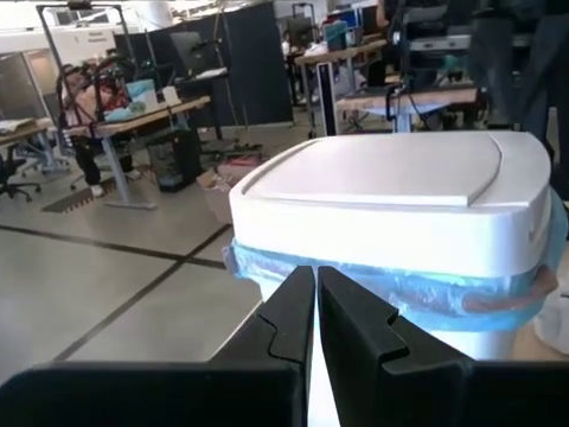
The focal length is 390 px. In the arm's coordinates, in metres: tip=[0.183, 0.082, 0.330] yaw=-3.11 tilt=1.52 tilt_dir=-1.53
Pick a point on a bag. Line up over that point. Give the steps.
Bag: pixel (422, 291)
Going straight down, the gripper lands at: (333, 388)
Error right in the picture ≈ 0.058 m
Error up in the picture ≈ 0.091 m
Picture right, in the arm's axes = (cos(yaw), sin(yaw)) = (cos(-3.11), sin(-3.11)) = (-1.000, -0.032)
Picture up, in the arm's axes = (-sin(yaw), cos(yaw)) = (0.032, -1.000)
Move = error right · picture right + error up · picture up = 0.058 · (-1.000, -0.032) + 0.091 · (0.032, -1.000) = (-0.055, -0.093) m
New position = tip + move = (0.183, 0.082) + (-0.055, -0.093) = (0.128, -0.011) m
Distance to move = √((-0.055)² + (-0.093)²) = 0.108 m
Lined up before moving (within 0.02 m)? 0.108 ≥ 0.02, so no
